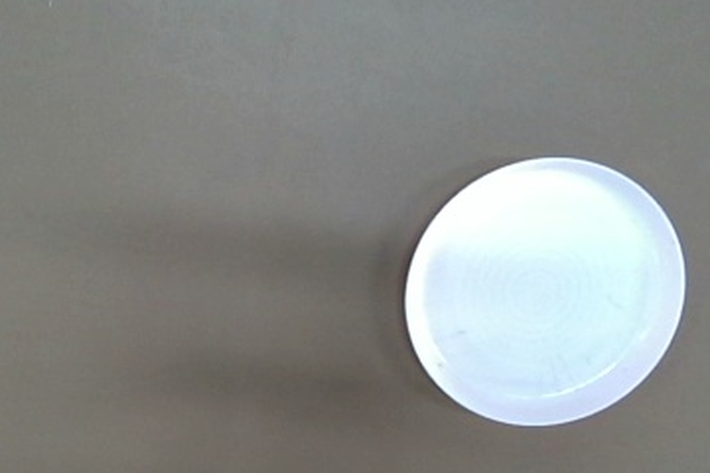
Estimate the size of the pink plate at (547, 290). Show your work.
Actual size ≈ 18.6 cm
Opposite edges: (444, 392), (645, 192)
Size in the image = √((645 - 444)² + (392 - 192)²) = 284 px
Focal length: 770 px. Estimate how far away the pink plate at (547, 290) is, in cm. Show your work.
Depth = focal length · actual size / size in the image = 770 · 18.6 / 284 = 50.4 cm
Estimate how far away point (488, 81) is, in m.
0.49
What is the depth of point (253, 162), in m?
0.52
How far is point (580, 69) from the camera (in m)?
0.49
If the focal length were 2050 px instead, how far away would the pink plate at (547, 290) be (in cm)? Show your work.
Depth = focal length · actual size / size in the image = 2050 · 18.6 / 284 = 134.3 cm
